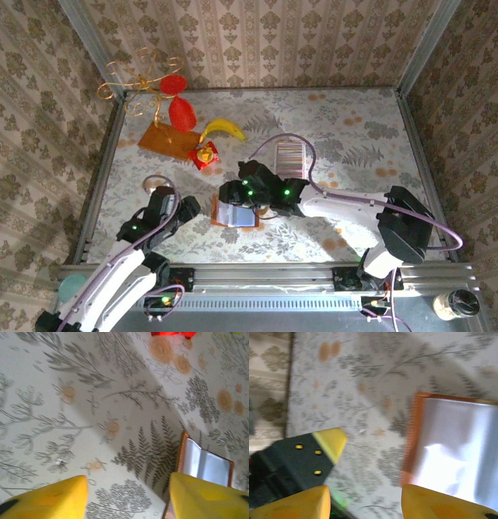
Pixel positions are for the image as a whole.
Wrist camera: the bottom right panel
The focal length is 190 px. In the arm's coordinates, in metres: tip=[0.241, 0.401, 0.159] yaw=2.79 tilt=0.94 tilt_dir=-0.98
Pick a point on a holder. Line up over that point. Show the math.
Holder: pixel (470, 446)
Where the gripper would land: (472, 462)
Offset right in the image: about 0.000 m
Offset up in the image: about 0.015 m
Image right, in the arm's axes = (cos(yaw), sin(yaw)) = (cos(2.79), sin(2.79)) = (-0.939, 0.344)
Image up, in the arm's axes = (-sin(yaw), cos(yaw)) = (-0.344, -0.939)
Move = offset right * image right + offset up * image up = 0.000 * (-0.939, 0.344) + 0.015 * (-0.344, -0.939) = (-0.005, -0.014) m
New position = tip + move = (0.241, 0.401) + (-0.005, -0.014) = (0.236, 0.387) m
Distance to move = sqrt((-0.005)^2 + (-0.014)^2) = 0.015 m
Lined up to begin with (within 0.02 m)? 0.015 < 0.02, so yes
